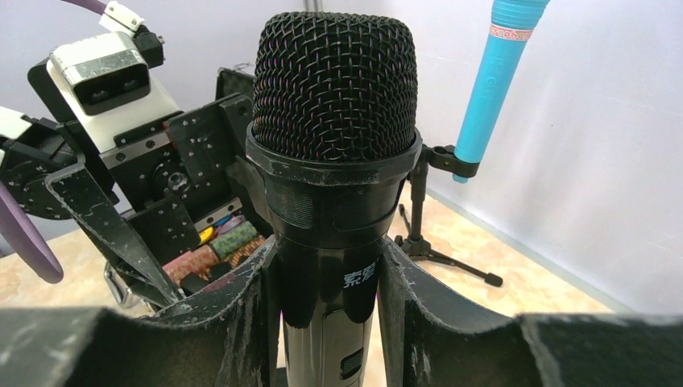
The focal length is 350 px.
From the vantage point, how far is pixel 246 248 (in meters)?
0.519

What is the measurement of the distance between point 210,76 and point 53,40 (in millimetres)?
251

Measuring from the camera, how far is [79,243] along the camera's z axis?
61.9 centimetres

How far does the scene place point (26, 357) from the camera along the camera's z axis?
31mm

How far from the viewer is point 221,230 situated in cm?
57.7

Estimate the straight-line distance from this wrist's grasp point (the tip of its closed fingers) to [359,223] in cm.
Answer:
5.4

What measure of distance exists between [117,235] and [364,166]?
0.636 ft

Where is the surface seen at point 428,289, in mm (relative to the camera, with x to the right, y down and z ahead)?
(22, 24, 90)

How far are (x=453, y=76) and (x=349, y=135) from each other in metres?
0.525

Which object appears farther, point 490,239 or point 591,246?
point 490,239

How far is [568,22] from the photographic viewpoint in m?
0.392

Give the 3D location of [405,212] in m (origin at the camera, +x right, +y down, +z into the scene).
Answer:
(0.112, 0.029, 0.613)

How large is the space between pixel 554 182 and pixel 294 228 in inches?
19.38

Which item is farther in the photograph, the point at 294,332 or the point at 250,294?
the point at 294,332

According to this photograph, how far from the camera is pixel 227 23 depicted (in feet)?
2.242

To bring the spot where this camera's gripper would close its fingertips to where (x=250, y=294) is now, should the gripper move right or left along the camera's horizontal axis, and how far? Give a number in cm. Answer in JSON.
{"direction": "left", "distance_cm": 1.9}

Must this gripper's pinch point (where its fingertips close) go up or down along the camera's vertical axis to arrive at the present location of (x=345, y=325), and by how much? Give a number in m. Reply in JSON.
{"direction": "down", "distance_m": 0.024}

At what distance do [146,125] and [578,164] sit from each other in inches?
19.14

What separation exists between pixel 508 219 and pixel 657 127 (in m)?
0.244

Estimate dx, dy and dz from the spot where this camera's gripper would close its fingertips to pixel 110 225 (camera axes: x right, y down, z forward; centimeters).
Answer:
(-13.7, -0.2, 6.2)

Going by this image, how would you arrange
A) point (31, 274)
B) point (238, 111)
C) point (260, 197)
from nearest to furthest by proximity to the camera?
point (238, 111) → point (260, 197) → point (31, 274)

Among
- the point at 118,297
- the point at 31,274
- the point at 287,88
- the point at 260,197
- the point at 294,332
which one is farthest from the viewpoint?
the point at 31,274

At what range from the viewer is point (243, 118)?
0.257 metres

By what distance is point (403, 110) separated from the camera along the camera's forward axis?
8.9 cm

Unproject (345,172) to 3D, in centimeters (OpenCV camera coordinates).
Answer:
(0.1, -0.6, 8.4)

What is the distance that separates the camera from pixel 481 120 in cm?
35.9

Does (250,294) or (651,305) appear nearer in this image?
(250,294)
